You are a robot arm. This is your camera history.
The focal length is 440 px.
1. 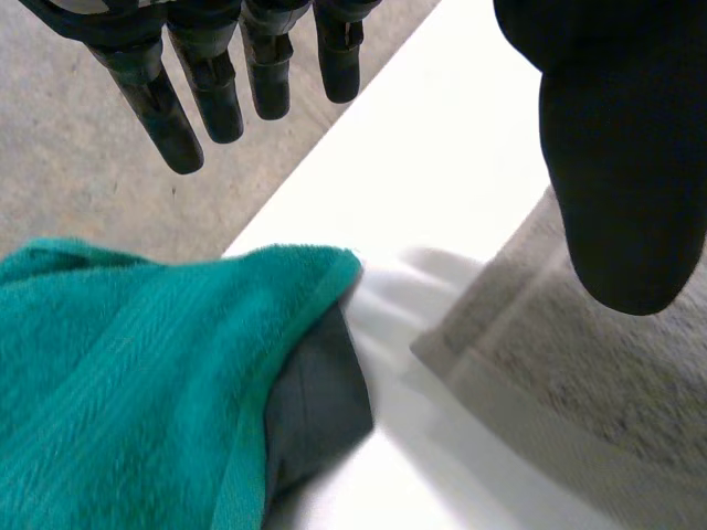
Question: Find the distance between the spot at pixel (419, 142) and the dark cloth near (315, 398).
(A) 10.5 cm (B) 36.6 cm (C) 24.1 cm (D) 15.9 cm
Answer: (C)

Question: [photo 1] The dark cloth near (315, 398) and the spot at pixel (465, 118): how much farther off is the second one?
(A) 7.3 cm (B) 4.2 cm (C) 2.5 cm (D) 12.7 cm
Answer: (D)

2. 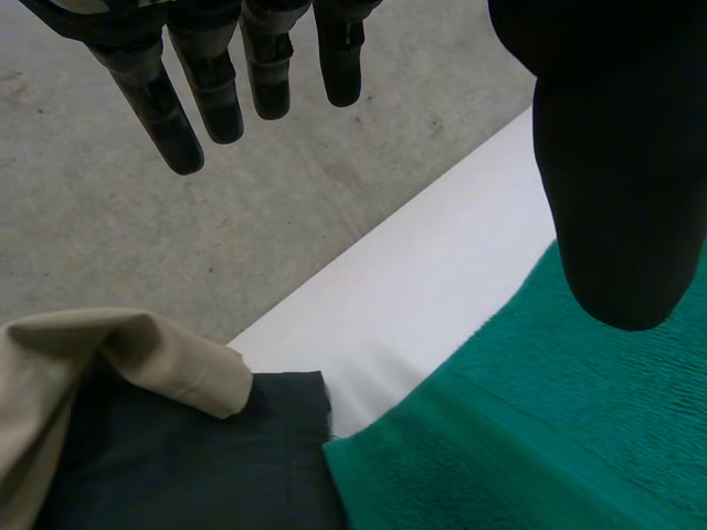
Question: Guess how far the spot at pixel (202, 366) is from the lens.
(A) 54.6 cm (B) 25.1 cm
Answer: (B)

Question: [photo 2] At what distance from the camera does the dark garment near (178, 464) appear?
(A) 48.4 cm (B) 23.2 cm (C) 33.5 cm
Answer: (B)

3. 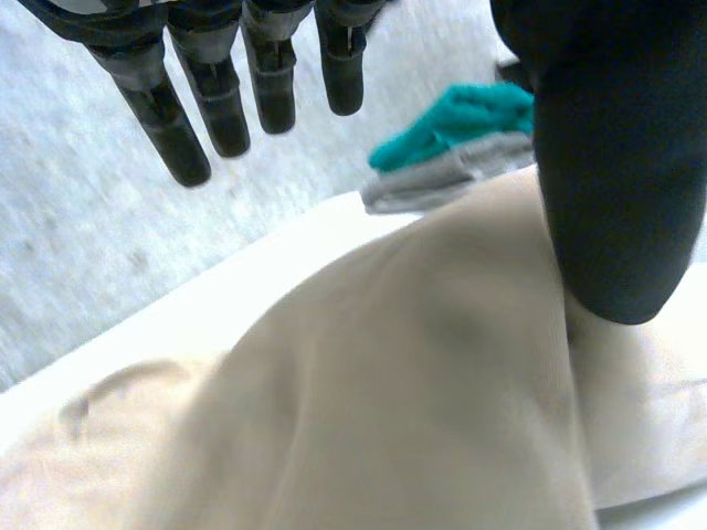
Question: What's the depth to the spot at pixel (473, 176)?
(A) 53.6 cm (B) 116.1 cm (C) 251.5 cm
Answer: (A)

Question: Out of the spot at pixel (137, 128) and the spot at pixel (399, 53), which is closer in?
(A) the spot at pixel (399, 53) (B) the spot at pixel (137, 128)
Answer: (B)

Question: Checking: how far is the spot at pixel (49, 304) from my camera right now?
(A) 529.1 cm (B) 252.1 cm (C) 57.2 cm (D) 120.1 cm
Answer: (C)

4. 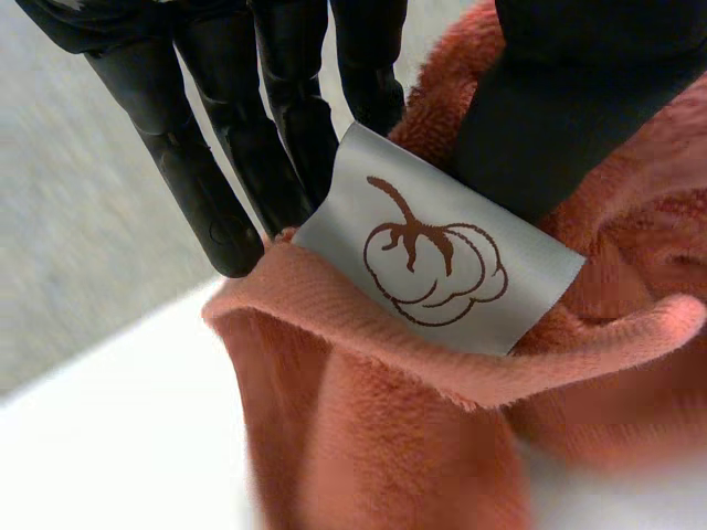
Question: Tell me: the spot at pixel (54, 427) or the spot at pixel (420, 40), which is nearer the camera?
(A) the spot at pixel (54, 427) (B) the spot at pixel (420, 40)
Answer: (A)

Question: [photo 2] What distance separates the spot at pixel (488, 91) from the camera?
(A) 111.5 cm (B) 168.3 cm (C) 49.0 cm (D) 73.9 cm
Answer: (D)

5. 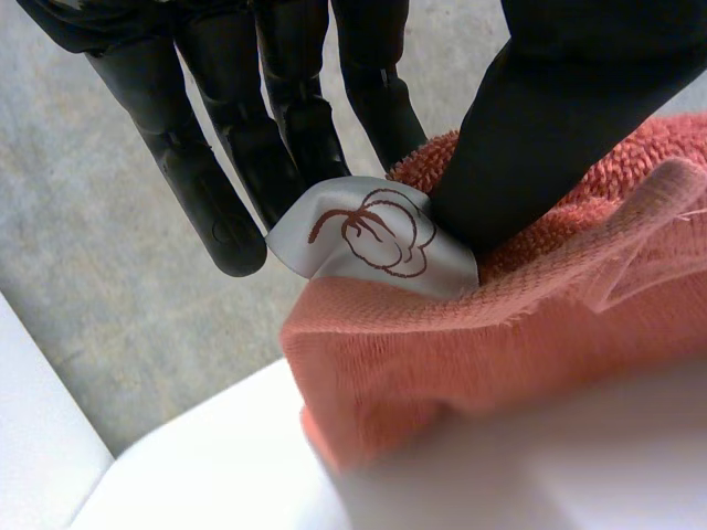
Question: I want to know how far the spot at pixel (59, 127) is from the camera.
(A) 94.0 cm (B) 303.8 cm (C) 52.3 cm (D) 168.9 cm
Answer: (C)

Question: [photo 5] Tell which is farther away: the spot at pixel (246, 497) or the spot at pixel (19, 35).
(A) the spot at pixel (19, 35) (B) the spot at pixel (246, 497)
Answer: (A)

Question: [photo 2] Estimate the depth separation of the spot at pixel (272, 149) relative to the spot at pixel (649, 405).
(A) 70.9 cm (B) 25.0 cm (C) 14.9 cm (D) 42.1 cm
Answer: (D)

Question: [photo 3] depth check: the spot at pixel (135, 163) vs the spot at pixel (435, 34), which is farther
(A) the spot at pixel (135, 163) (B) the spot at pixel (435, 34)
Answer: (B)

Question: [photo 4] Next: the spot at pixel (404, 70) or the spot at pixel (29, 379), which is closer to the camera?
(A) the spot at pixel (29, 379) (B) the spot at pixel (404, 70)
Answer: (A)

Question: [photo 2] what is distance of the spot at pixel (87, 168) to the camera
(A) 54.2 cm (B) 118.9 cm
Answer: (A)

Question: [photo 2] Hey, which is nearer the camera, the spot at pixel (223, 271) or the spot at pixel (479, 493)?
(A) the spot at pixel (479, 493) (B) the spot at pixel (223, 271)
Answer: (A)

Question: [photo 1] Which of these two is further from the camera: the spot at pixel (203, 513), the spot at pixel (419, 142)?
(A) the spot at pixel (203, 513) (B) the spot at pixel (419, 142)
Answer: (B)

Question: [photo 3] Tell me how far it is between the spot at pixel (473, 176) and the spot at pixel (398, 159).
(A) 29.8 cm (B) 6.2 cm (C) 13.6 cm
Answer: (C)

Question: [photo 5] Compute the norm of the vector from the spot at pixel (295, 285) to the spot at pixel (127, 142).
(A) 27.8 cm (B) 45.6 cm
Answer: (A)

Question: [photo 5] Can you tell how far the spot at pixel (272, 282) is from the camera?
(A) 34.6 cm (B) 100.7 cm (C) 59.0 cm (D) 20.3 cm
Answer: (C)

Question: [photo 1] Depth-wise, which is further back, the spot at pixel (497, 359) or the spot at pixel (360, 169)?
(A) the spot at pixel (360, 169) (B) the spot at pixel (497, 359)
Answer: (A)

